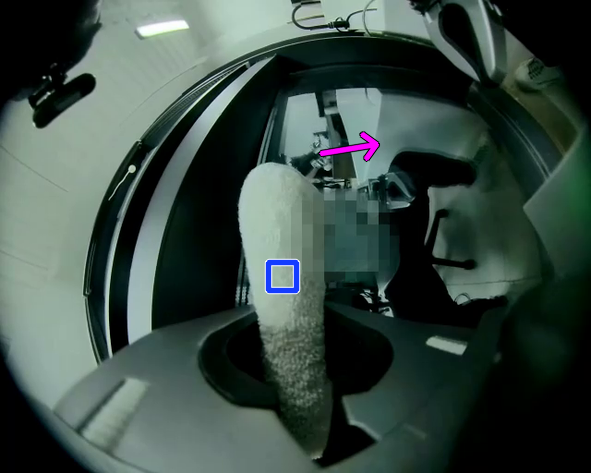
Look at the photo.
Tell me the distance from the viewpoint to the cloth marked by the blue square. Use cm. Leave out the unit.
5.4
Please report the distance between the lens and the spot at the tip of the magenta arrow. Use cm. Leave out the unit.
52.2
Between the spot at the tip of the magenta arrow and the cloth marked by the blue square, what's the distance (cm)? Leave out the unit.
73.4
